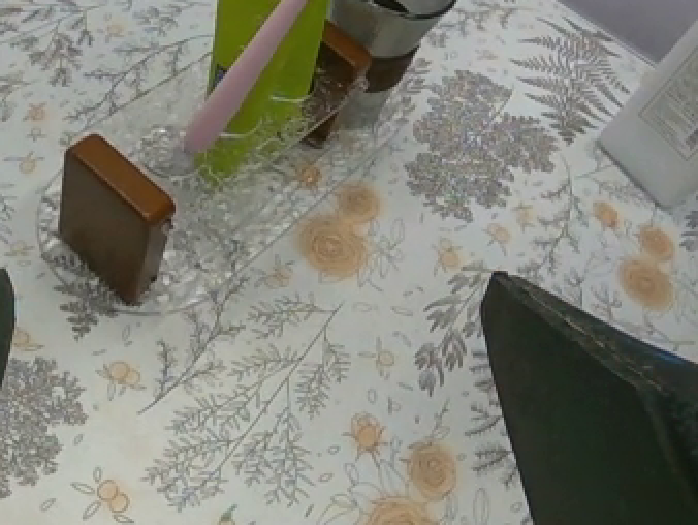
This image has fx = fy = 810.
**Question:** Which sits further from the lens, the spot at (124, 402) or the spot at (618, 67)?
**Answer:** spot at (618, 67)

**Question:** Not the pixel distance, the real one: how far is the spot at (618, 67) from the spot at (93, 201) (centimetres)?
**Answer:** 48.9

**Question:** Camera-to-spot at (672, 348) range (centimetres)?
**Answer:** 54.5

